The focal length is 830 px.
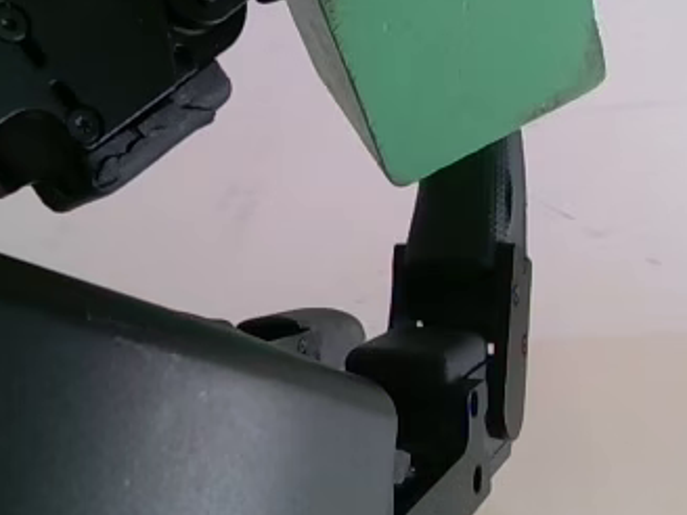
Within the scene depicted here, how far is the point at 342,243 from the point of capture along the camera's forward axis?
1.880ft

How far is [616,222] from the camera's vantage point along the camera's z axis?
0.61 m

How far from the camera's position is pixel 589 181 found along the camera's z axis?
0.56m

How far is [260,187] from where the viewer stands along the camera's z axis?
1.646 feet

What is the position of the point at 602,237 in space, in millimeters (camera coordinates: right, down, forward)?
(196, -16, 630)

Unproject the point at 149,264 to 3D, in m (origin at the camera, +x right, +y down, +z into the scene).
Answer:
(-0.129, 0.004, 0.549)

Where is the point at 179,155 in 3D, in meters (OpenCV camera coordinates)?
(-0.093, -0.058, 0.463)

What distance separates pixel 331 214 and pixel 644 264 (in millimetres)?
292

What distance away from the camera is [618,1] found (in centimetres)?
42.2

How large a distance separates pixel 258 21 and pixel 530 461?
677 mm

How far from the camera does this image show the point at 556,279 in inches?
26.58

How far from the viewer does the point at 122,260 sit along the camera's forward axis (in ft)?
1.77

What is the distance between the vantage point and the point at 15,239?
0.50 m

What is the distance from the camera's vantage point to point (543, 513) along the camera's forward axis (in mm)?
899
